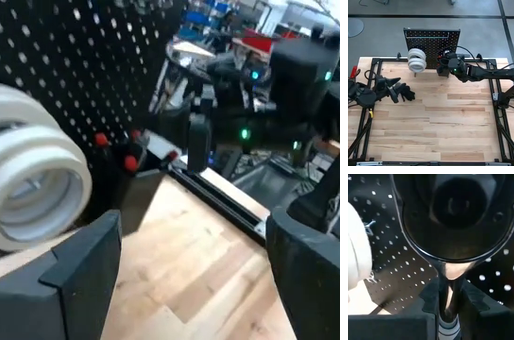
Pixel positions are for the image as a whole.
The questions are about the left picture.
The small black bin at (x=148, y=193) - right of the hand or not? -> No
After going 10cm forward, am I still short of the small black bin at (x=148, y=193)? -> Yes
